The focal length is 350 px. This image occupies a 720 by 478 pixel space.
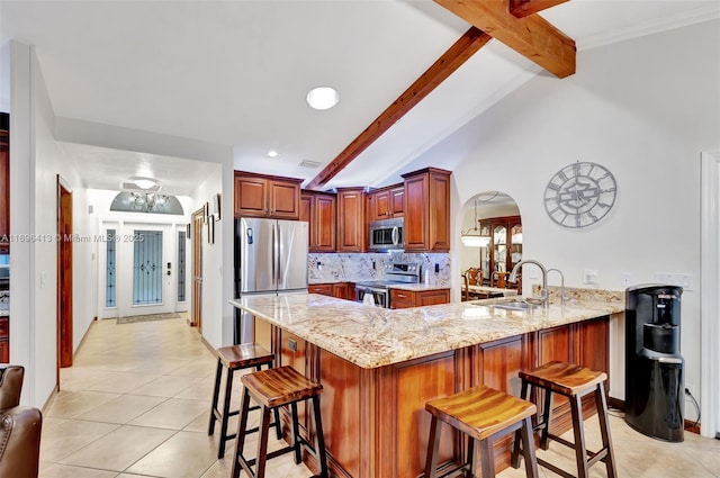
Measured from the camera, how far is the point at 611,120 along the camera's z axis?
3051mm

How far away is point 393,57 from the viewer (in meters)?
3.13

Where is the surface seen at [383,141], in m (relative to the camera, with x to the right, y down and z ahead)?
(0.31, -1.32, 4.68)

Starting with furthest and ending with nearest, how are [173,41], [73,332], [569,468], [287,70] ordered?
1. [73,332]
2. [287,70]
3. [173,41]
4. [569,468]

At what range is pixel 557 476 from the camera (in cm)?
207

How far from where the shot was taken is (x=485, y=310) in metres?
2.57

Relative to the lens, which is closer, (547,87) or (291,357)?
(291,357)

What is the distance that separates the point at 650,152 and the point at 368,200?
3724 millimetres

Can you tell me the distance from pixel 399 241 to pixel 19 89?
4.15 m

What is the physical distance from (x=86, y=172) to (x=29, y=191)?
8.12 feet

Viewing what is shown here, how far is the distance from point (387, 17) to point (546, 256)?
2.67 meters

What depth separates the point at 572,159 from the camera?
10.9ft

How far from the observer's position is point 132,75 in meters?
2.82

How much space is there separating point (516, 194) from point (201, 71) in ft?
10.8

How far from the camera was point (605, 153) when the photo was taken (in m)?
3.09

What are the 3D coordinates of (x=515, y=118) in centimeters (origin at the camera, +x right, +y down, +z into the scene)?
(171, -132, 381)

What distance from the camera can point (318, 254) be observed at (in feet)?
19.2

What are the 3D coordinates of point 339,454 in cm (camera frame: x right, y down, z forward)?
(-11, 118, 190)

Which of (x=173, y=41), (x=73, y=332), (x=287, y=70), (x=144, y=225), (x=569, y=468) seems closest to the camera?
(x=569, y=468)

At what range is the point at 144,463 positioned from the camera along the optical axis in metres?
2.18

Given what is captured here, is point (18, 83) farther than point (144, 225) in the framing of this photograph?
No

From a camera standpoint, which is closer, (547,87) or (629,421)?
(629,421)

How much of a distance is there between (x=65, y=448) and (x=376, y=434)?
2.23 meters
